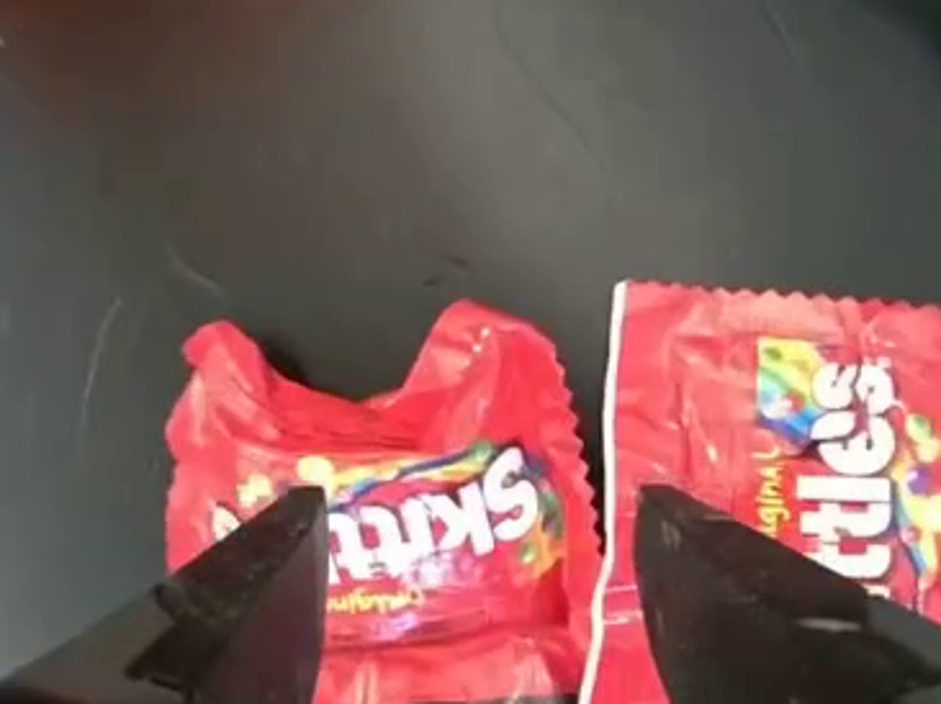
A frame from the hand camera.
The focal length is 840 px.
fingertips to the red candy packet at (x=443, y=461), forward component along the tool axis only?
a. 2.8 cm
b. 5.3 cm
a. 2.8 cm
